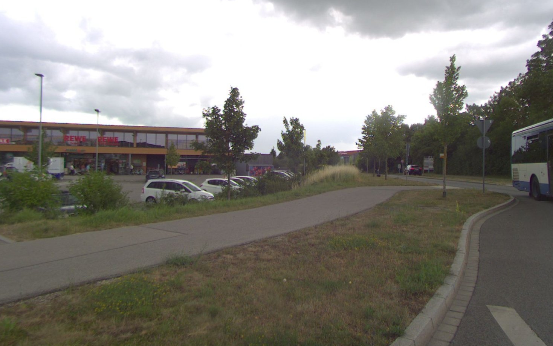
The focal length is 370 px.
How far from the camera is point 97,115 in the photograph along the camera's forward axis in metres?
45.5

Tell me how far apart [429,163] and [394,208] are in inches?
2661

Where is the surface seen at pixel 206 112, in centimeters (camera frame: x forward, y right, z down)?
(1951, -363, -304)

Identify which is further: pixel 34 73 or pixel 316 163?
pixel 316 163

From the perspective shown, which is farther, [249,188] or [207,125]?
[249,188]

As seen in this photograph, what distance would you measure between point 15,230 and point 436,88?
13.4 metres

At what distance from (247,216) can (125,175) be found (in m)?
53.3

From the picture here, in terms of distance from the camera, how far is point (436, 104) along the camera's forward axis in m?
13.9

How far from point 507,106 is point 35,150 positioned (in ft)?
174

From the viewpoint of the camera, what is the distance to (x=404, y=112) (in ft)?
102

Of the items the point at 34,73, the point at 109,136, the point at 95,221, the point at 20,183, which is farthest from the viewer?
the point at 109,136

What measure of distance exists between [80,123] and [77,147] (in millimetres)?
7404

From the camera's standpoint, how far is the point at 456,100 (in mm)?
13364

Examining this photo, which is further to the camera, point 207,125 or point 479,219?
point 207,125

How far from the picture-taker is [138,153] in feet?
210

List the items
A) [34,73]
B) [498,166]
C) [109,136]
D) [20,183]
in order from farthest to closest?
[109,136]
[498,166]
[34,73]
[20,183]

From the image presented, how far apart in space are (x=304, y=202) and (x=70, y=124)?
6201 cm

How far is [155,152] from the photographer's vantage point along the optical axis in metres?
60.6

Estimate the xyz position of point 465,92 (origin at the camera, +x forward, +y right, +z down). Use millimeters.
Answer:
(13660, 7056, -2900)

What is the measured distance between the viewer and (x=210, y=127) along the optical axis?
58.2ft

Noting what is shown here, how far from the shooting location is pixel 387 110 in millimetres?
30997

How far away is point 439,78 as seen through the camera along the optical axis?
13.8m

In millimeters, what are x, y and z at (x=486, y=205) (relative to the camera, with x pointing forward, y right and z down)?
(11071, 6287, 934)
